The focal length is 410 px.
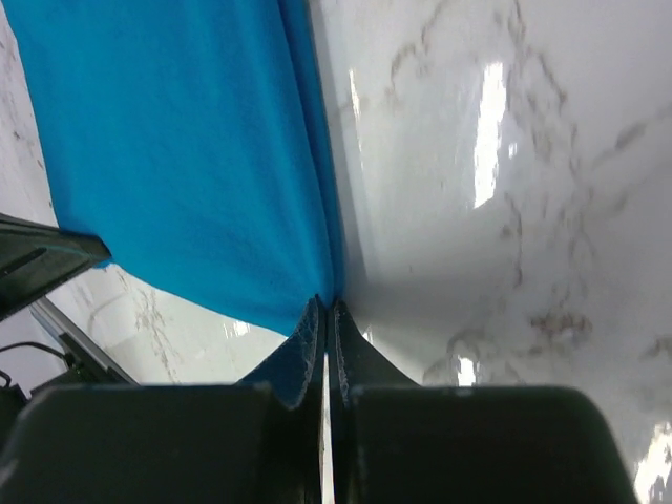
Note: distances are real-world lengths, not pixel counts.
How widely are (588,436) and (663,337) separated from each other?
75 millimetres

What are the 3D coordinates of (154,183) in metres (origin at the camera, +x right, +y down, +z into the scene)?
(-0.089, -0.034, 0.202)

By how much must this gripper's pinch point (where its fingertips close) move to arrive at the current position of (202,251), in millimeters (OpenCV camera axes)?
(-62, -21, 50)

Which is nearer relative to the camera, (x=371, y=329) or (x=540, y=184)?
(x=540, y=184)

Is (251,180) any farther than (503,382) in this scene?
Yes

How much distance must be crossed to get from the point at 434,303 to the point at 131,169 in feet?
0.565

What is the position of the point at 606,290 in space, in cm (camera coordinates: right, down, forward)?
(6.0, 0.8, 9.0)

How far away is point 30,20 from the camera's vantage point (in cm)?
22.3

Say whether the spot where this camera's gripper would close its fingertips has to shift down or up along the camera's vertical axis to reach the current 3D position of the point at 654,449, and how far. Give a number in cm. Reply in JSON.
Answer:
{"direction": "down", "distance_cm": 2.6}

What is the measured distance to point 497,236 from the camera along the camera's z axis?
102 mm

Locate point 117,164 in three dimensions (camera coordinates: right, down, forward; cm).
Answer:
(-11.8, -4.8, 22.1)

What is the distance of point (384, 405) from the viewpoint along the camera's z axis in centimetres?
3.3

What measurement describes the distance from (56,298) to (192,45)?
1.674 feet

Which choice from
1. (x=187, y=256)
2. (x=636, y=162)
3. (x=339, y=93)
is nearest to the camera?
(x=636, y=162)

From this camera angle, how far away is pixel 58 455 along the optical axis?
0.100 ft

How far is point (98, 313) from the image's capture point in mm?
408

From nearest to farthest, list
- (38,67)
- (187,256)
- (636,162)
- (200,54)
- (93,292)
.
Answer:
(636,162)
(200,54)
(187,256)
(38,67)
(93,292)

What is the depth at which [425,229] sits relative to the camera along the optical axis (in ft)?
0.377

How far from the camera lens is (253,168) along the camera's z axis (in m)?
0.148

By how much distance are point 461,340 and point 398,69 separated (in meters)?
0.078

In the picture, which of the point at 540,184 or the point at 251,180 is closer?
the point at 540,184

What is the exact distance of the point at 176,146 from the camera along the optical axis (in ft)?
0.582

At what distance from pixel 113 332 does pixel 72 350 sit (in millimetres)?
192

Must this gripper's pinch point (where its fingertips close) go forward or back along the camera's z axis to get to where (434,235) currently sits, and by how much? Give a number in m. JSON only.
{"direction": "back", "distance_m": 0.035}

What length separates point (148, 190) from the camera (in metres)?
0.209

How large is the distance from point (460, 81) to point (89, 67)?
19.1cm

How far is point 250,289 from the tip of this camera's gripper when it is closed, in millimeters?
50
